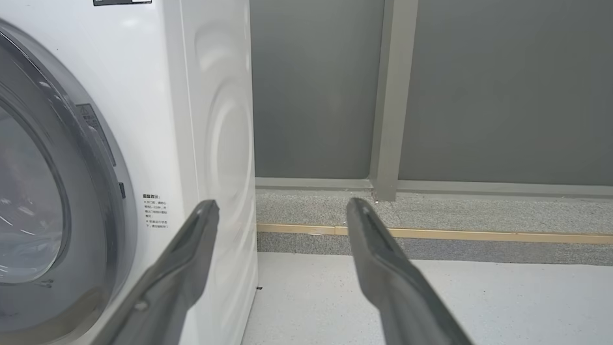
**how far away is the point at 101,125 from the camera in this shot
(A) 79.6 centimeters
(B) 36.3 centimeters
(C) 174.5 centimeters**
(B) 36.3 centimeters

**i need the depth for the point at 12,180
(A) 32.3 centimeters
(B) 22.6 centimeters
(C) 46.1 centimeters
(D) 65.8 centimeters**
(C) 46.1 centimeters

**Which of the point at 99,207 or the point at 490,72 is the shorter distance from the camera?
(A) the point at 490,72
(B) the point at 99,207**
(B) the point at 99,207

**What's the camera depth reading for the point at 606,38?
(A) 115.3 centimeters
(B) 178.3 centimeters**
(A) 115.3 centimeters

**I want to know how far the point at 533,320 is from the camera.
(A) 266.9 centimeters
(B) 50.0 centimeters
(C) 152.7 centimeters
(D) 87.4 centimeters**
(D) 87.4 centimeters

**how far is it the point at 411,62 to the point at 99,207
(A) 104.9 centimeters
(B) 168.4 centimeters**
(A) 104.9 centimeters

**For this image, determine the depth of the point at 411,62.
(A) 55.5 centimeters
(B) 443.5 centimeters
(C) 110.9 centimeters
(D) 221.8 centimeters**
(C) 110.9 centimeters

